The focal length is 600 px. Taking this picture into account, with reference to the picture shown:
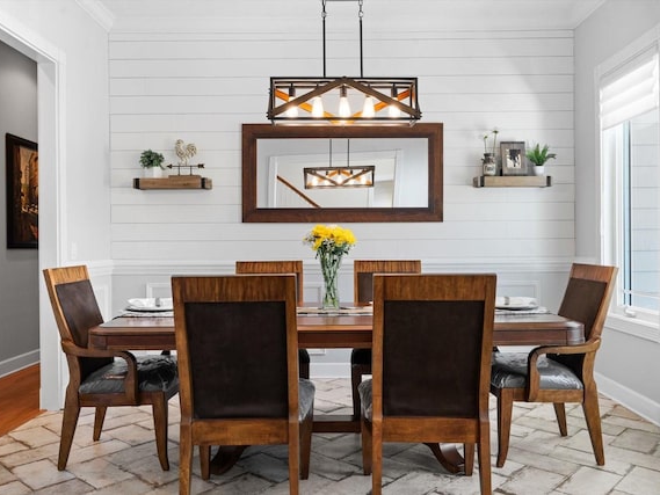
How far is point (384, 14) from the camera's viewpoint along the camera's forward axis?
15.3ft

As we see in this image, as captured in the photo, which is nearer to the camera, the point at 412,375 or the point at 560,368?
the point at 412,375

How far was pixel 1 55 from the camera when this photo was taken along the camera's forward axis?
4941 millimetres

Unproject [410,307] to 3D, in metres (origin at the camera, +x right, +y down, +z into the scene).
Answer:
(0.29, 0.22, 2.16)

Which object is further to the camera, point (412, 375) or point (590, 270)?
point (590, 270)

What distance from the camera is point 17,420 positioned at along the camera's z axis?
3734mm

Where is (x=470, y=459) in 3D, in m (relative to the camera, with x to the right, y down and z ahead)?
(0.64, 0.97, 2.74)

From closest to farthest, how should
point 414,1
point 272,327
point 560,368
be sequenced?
point 272,327, point 560,368, point 414,1

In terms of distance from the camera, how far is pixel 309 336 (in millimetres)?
2479

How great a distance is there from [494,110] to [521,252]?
1150mm

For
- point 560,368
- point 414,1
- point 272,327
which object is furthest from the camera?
point 414,1

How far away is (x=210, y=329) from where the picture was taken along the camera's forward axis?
85.6 inches

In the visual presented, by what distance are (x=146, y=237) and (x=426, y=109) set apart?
2.45m

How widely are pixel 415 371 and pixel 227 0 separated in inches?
132

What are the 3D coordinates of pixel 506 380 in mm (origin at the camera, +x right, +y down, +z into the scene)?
(822, 622, 2802)

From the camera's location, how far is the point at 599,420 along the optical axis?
284cm

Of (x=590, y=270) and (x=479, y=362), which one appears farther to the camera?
(x=590, y=270)

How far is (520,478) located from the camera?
108 inches

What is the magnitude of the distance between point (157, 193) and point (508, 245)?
2.83 metres

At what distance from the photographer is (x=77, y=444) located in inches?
128

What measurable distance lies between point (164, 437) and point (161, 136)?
2.72 meters

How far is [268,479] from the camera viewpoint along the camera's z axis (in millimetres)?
2739

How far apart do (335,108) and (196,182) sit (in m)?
1.24
